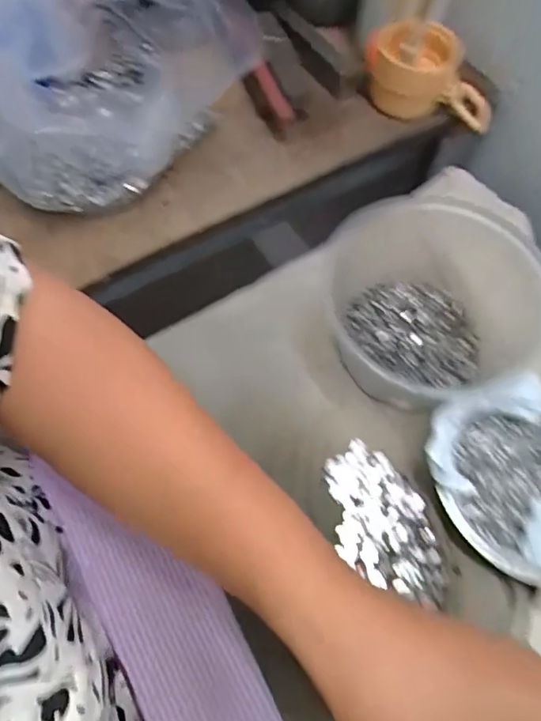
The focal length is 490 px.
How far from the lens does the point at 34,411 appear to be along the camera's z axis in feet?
0.680

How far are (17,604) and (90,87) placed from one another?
36.8 centimetres

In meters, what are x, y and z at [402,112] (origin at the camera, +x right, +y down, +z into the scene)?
(0.108, -0.203, 0.399)

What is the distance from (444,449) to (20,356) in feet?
0.774

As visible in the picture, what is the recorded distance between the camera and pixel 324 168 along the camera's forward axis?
0.390 meters

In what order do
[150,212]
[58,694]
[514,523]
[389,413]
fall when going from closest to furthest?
[58,694] → [514,523] → [389,413] → [150,212]

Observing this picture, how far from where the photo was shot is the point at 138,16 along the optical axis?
0.344 meters

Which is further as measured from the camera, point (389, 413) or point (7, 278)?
point (389, 413)

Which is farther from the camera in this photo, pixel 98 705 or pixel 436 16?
pixel 436 16

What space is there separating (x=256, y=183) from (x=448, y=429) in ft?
0.786

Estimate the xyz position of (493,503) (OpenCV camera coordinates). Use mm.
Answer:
(140, 90, 306)

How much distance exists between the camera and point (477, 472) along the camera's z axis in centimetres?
31.7

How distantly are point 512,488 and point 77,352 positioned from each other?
0.273 m

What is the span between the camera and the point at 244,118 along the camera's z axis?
40.9 centimetres

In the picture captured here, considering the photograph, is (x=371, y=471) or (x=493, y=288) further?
(x=493, y=288)

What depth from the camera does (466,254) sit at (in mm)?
352

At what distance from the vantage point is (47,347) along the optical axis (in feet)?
0.682

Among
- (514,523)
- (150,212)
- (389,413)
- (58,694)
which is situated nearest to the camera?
(58,694)

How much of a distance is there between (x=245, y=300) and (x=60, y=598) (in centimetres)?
23.7

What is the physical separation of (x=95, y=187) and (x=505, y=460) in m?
0.345

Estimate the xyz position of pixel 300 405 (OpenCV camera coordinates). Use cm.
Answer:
(2.0, 3.0, 32.8)

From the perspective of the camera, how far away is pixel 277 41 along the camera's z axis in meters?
0.393

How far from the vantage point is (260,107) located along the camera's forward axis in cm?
38.8
